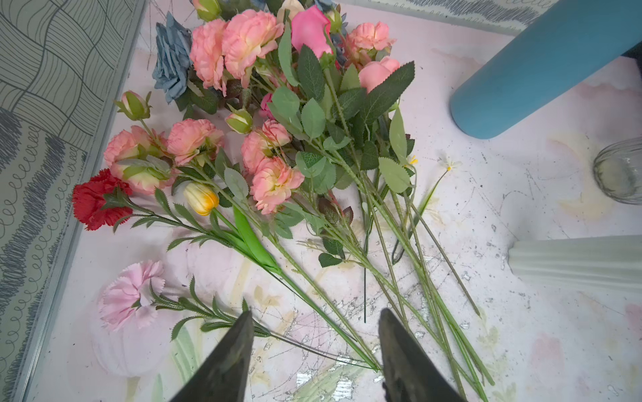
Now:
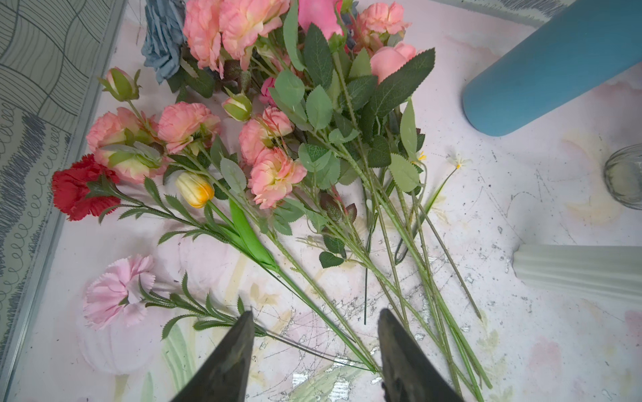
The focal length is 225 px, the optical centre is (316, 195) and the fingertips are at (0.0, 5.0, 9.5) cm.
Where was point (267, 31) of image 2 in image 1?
[264, 53]
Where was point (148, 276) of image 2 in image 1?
[158, 280]
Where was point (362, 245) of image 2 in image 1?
[360, 246]
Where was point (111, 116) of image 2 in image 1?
[126, 134]
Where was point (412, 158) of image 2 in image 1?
[404, 162]
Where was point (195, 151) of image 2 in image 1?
[201, 163]
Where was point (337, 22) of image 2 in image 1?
[327, 42]
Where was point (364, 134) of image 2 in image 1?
[357, 140]
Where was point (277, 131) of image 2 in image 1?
[275, 141]
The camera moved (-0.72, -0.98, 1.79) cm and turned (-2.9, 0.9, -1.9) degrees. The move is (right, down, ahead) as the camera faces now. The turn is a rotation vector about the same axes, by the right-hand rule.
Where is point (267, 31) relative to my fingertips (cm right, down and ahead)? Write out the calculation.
Match in image 1: (264, 53)
Lens distortion: small
Corrected for the turn = (264, 53) rotated by (2.9, -0.9, 1.9) degrees = (264, 34)
Parallax in x = 264 - 267 = -3 px, too small to triangulate
Depth by eye ~ 20.6 cm
Right of the camera ~ -4.4 cm
Down from the camera ~ -14.1 cm
Offset = (right, down, depth) - fingertips = (-4.4, -14.1, 20.6) - (0.0, 5.0, 9.5) = (-4.4, -19.1, 11.1) cm
Between the fingers? no
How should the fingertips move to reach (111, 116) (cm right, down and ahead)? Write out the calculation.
Match in image 1: (126, 134)
Lens distortion: small
Corrected for the turn = (126, 134) rotated by (2.9, -0.9, 1.9) degrees = (119, 114)
Parallax in x = 119 - 111 = 8 px, too small to triangulate
Depth by eye ~ 22.3 cm
Right of the camera ~ -20.3 cm
Down from the camera ~ -7.3 cm
Offset = (right, down, depth) - fingertips = (-20.3, -7.3, 22.3) - (0.0, 5.0, 9.5) = (-20.3, -12.3, 12.8) cm
Between the fingers? no
